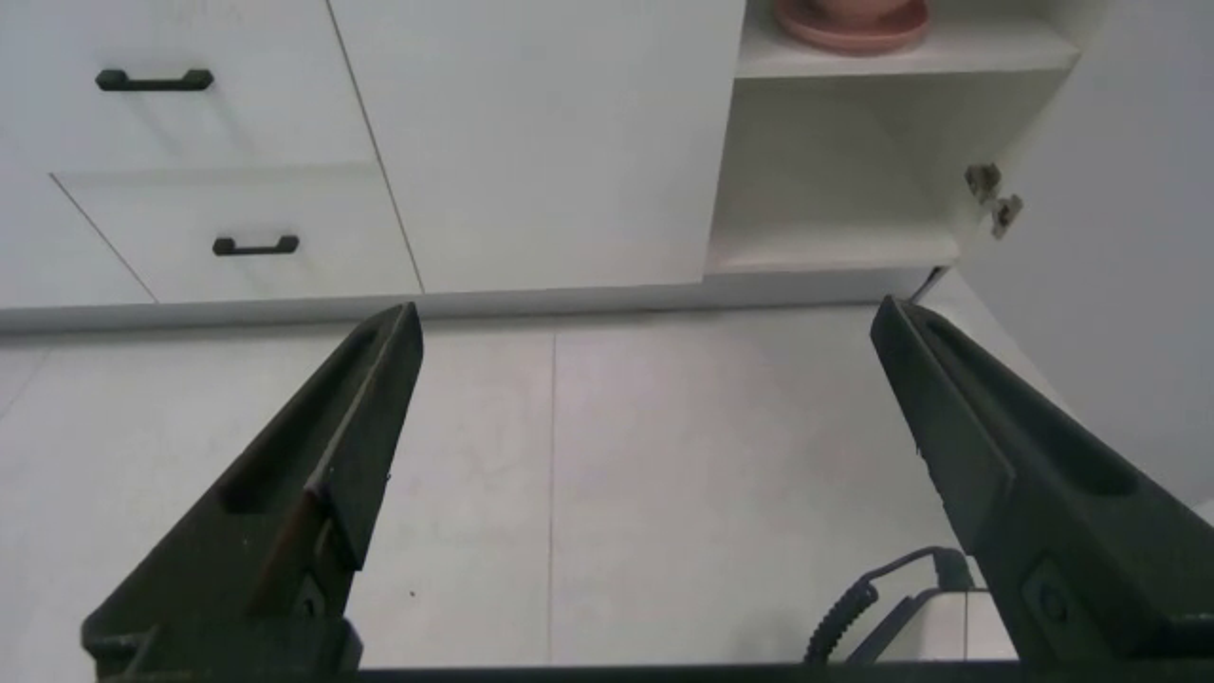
Tell me whether the black handle at (x=116, y=82) needs to go down or up in the image to reach the drawer at (x=162, y=215).
down
I'm trying to figure out the layout here. Is the drawer at (x=162, y=215) on the left or the right of the shallow pink dish at (x=900, y=29) in the photo?
left
In terms of the image's left and right, which way does the black handle at (x=116, y=82) go to reach the shallow pink dish at (x=900, y=29)?
right
Looking at the picture, is the drawer at (x=162, y=215) down or up from the shallow pink dish at (x=900, y=29)? Just say which.
down
